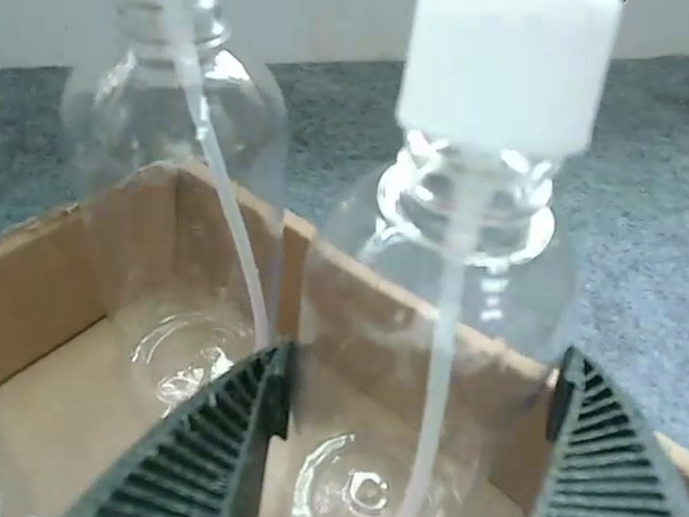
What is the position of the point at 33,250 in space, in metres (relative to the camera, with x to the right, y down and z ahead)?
(-0.077, -0.002, 0.146)

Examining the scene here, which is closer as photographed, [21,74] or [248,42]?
[21,74]

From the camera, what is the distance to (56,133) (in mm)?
245

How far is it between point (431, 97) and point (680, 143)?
0.302 m

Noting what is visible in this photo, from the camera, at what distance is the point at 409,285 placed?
0.081m

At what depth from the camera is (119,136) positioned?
0.104m

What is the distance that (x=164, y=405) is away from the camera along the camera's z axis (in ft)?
0.516

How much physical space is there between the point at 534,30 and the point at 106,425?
13.8 centimetres

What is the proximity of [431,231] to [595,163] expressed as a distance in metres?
0.241

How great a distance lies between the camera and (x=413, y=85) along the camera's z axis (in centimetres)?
6.8

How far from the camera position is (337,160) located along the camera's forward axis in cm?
25.8

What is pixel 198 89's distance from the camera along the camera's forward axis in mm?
103

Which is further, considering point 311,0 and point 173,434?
point 311,0

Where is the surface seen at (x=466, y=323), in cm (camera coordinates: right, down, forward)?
(1.7, 0.9, 8.4)

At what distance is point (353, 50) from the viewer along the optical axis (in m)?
0.330

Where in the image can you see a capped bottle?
(440, 283)

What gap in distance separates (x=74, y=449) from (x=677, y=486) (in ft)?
0.425

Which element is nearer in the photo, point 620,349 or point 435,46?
point 435,46
